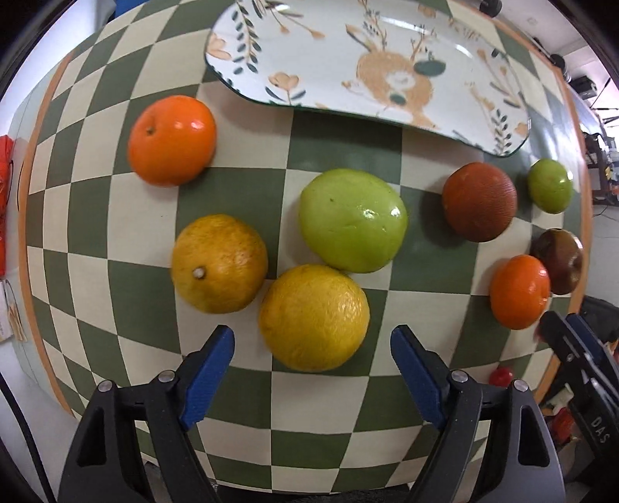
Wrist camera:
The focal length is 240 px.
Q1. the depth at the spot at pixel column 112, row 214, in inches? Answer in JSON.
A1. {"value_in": 5.1}

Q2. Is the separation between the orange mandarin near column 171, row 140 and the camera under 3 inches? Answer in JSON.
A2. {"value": false}

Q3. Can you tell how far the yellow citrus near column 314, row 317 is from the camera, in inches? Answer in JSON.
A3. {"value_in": 3.9}

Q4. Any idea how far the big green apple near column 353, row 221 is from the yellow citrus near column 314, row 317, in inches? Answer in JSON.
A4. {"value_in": 1.7}

